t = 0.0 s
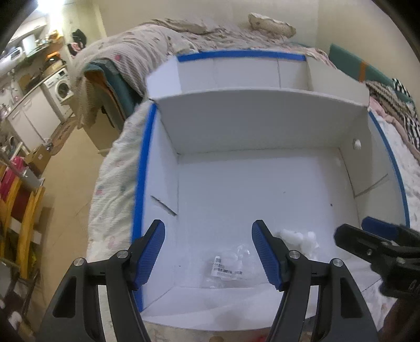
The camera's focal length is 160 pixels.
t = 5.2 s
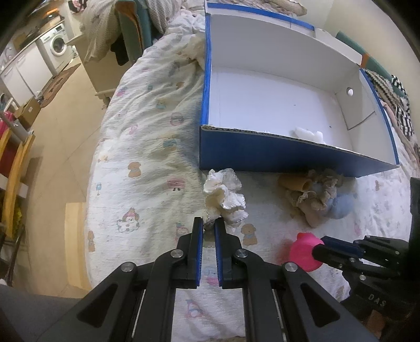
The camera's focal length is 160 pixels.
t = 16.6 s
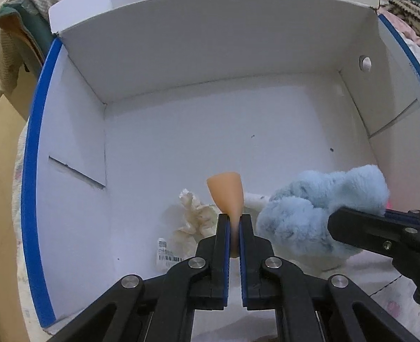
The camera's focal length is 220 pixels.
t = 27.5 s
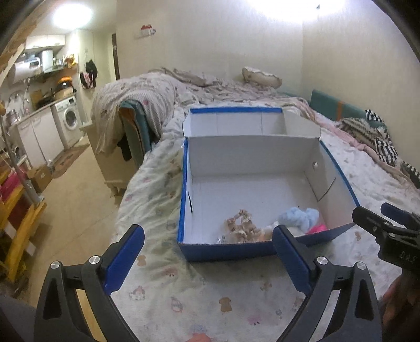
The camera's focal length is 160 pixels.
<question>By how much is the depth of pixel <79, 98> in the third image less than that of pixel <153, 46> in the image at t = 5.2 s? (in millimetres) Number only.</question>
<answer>121</answer>
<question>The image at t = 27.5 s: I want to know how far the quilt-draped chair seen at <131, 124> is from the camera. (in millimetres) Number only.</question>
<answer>511</answer>
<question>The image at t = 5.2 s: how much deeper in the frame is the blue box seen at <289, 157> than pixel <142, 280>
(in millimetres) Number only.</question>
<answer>89</answer>
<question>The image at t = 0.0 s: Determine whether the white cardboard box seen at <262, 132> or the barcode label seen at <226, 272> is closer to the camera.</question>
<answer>barcode label</answer>
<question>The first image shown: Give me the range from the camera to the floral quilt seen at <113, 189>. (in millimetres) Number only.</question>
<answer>267</answer>
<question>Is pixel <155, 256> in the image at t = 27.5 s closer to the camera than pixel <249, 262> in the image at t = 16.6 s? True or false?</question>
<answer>False.</answer>
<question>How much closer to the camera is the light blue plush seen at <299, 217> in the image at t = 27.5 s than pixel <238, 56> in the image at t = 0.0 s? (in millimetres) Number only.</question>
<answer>43</answer>
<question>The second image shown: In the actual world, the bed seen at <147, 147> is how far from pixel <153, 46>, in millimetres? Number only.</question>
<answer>316</answer>
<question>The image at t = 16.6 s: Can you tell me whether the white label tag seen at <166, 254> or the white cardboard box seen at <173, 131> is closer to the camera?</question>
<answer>white label tag</answer>
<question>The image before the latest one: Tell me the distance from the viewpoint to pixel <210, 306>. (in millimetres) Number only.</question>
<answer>69</answer>
